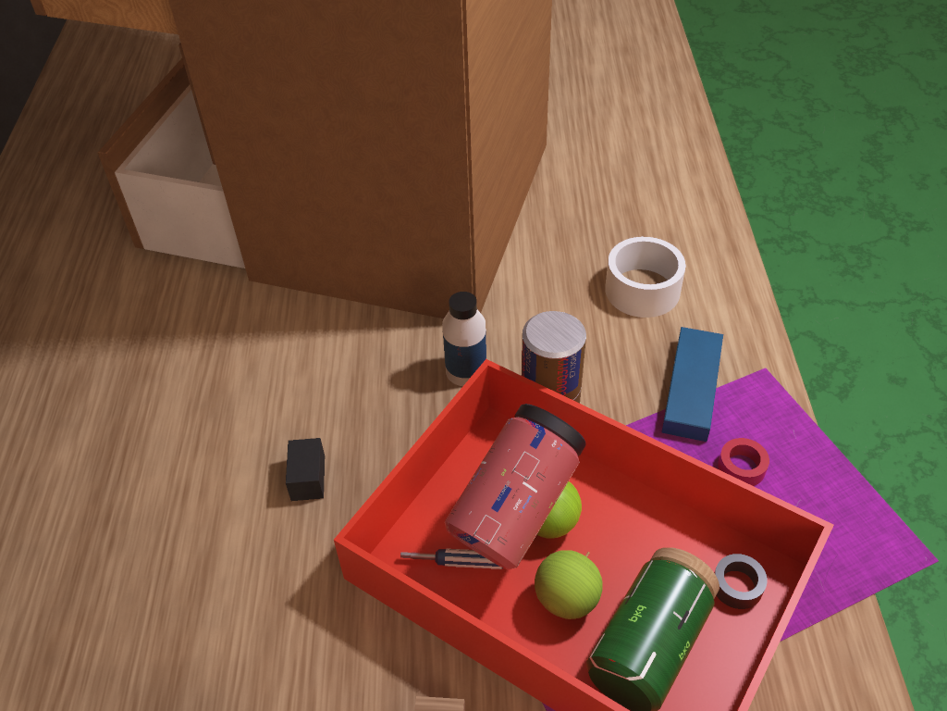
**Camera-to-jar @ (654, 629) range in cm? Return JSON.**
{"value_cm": 80.2}

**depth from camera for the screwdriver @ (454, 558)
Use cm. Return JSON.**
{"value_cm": 91.5}

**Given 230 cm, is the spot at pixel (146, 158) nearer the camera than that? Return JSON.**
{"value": true}

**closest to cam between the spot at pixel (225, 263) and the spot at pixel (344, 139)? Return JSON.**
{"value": "spot at pixel (344, 139)"}

